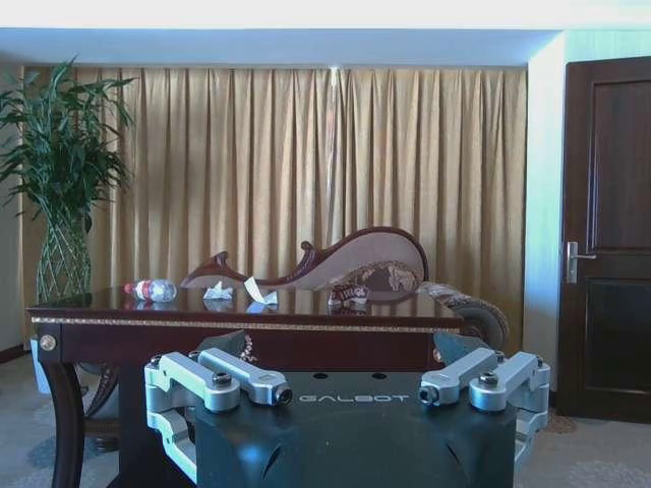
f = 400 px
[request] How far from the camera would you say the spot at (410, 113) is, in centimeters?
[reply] About 320.2 cm.
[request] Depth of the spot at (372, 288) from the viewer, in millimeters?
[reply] It's 2366 mm away.
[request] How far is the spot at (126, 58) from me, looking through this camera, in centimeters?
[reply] I'd say 287.0 cm.
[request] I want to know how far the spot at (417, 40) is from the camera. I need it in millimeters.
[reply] Maybe 2530 mm.
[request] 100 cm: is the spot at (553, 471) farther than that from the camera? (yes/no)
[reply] yes
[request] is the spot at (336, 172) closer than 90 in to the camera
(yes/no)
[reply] no
